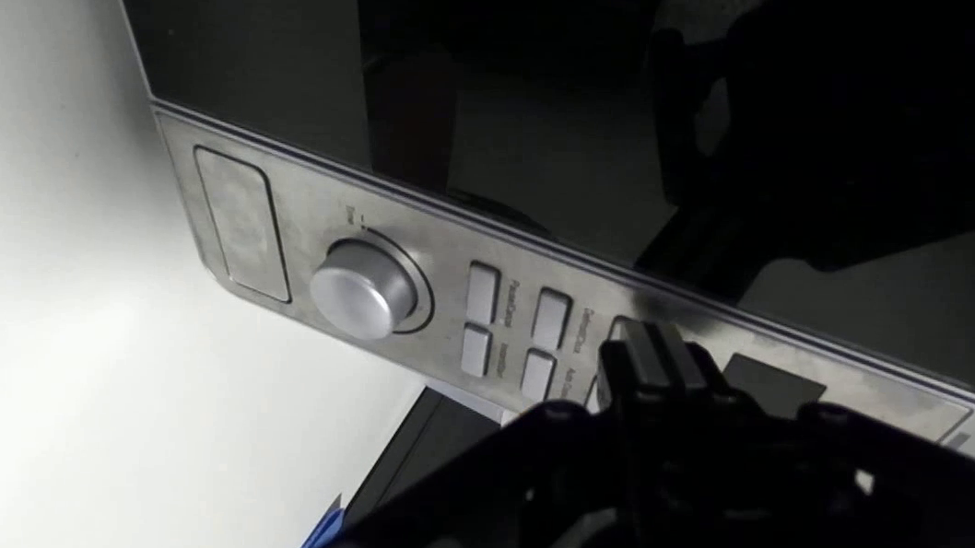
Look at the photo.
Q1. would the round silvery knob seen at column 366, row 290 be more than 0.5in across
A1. yes

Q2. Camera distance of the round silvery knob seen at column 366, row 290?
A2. About 7.8in.

